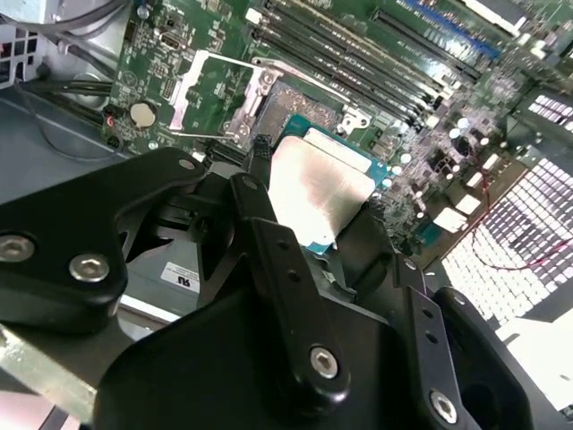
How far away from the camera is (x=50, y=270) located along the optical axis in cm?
5.9

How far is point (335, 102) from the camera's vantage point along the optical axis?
277mm

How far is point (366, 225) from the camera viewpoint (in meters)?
0.14

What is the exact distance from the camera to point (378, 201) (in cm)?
15.2

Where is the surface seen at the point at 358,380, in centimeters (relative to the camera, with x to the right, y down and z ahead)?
(1.4, 3.3, 6.9)

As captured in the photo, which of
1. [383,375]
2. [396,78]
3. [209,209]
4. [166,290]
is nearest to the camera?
[383,375]

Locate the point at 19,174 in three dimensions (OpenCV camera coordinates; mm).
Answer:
(-178, -26, 235)

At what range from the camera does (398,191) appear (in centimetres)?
31.5

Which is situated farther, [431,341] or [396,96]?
[396,96]

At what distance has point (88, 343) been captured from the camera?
61mm

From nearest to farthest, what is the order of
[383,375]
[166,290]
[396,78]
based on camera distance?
[383,375], [166,290], [396,78]

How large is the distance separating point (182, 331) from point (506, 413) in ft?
0.24

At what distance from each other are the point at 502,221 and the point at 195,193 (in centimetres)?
24.6

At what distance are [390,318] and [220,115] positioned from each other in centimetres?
23.7

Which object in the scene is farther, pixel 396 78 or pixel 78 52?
pixel 78 52

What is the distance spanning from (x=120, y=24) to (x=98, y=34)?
0.02m

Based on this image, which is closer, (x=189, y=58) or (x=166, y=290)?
(x=166, y=290)

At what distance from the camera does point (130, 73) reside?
10.86 inches

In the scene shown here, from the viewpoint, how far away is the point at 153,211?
0.10m

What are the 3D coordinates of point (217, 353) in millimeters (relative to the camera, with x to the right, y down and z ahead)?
(-12, 25, 63)

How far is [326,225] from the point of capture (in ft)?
0.50

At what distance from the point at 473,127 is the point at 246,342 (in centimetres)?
28.0

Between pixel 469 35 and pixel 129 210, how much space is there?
26.2cm
